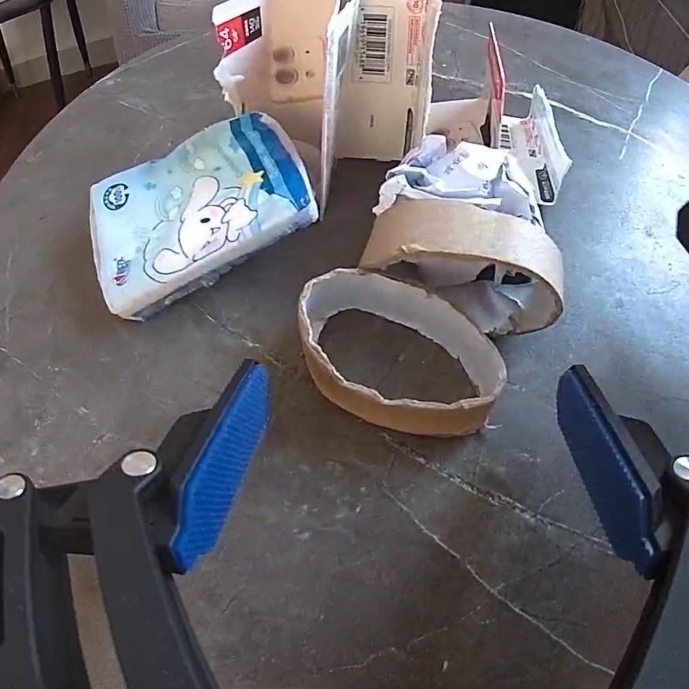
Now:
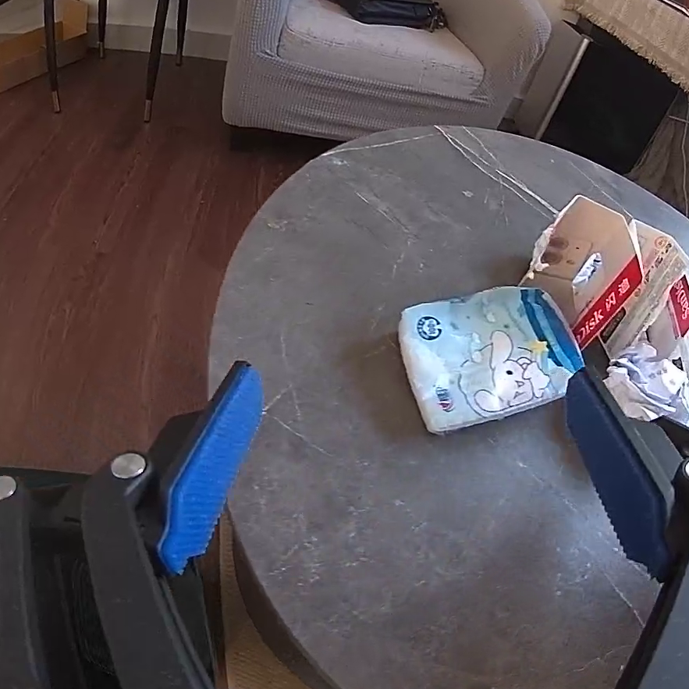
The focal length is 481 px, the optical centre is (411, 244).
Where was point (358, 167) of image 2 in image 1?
[131, 79]
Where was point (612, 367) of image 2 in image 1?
[387, 181]
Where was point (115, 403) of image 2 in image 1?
hidden
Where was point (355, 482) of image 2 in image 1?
[43, 391]
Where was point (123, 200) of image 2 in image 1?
hidden
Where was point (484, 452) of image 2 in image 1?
[197, 334]
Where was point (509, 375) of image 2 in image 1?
[205, 223]
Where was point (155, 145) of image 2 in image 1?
hidden
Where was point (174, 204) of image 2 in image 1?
hidden
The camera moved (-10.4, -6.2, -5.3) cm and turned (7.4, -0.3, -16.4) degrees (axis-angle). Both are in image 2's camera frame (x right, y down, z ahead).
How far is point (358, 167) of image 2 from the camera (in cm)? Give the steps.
Match in image 1: (131, 79)
Lens distortion: too large to triangulate
Depth by eye ≈ 31.0 cm
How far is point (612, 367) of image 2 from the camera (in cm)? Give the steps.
Match in image 1: (387, 181)
Lens distortion: too large to triangulate
Depth by eye ≈ 21.1 cm
